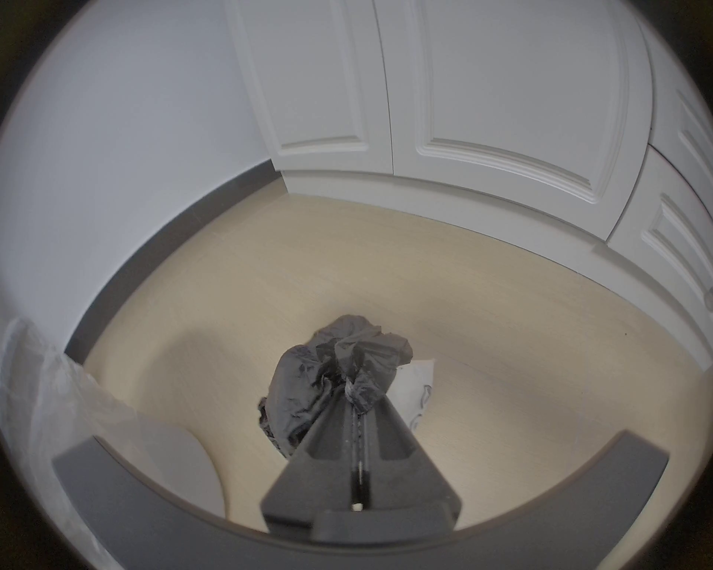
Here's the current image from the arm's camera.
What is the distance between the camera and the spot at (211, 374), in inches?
roughly 8.6 inches
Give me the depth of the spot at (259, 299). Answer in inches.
roughly 11.8 inches
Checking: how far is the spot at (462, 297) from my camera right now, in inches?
roughly 9.8 inches
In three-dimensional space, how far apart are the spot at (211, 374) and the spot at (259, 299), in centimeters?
roughly 13.9 centimeters
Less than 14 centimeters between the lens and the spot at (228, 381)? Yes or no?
no
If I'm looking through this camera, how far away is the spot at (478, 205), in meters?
roughly 0.291 meters
